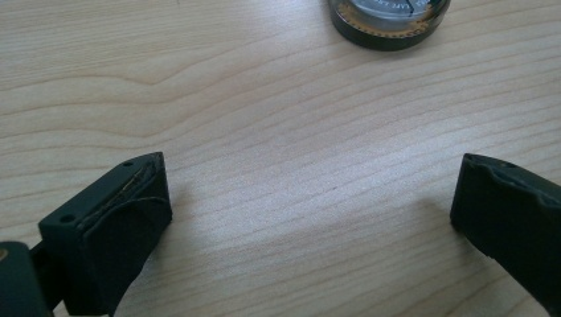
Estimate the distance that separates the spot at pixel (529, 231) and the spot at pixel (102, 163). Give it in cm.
12.7
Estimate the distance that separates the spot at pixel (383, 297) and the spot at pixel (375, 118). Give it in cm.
6.3
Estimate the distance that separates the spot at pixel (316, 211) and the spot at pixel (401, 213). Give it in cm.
2.8
